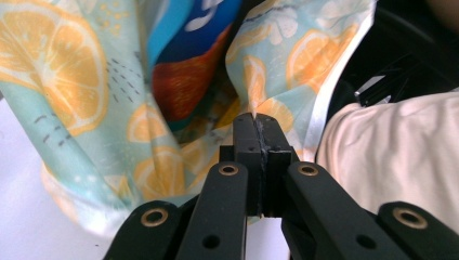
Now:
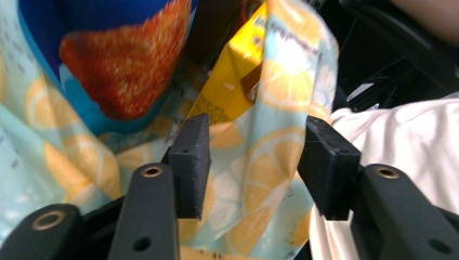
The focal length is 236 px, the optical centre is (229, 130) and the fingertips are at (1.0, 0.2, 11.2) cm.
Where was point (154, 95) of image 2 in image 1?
[197, 100]
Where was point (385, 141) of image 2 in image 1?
[390, 133]
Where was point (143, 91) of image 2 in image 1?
[192, 98]
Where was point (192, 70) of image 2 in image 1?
[220, 76]
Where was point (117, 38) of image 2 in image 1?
[187, 64]
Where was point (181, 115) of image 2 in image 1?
[213, 114]
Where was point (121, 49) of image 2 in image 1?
[186, 70]
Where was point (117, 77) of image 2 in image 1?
[177, 89]
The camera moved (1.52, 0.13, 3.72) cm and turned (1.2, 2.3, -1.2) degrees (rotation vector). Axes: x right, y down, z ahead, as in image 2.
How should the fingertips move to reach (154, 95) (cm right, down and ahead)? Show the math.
Same point in image 1: (197, 100)
Lens distortion: small
Without the rotation = (197, 100) rotated by (-1.2, -2.3, 1.2) degrees = (188, 104)
Shift in x = 188 − 154 = 34 px
Pixels from centre = 188 − 229 = -41 px
Depth = (focal length × move right − pixels from centre × move ahead) / shift = (236 × 1.52 − (-41) × 3.72) / 34 = (358.72 − (-152.52)) / 34 = 511.24 / 34 = 15.0 cm
Right of the camera = (x − centre x) × depth / focal length = (154 − 229) × 15.0 / 236 = -4.8 cm
Down from the camera = (y − centre y) × depth / focal length = (95 − 130) × 15.0 / 236 = -2.2 cm
From the fingertips = (right, down, depth) − fingertips = (-4.8, -2.2, 15.0) − (1.0, 0.2, 11.2) = (-5.8, -2.4, 3.8) cm
Is that point where the fingertips would close? no
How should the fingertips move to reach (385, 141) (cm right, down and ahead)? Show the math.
Same point in image 1: (390, 133)
Lens distortion: small
Without the rotation = (390, 133) rotated by (-1.2, -2.3, 1.2) degrees = (376, 141)
Shift in x = 376 − 385 = -9 px, too small to triangulate
Estimated depth ≈ 24.3 cm
Right of the camera ≈ 16.3 cm
Down from the camera ≈ 1.1 cm
From the fingertips = (right, down, depth) − fingertips = (16.3, 1.1, 24.3) − (1.0, 0.2, 11.2) = (15.3, 0.9, 13.1) cm
Is that point where the fingertips would close? no
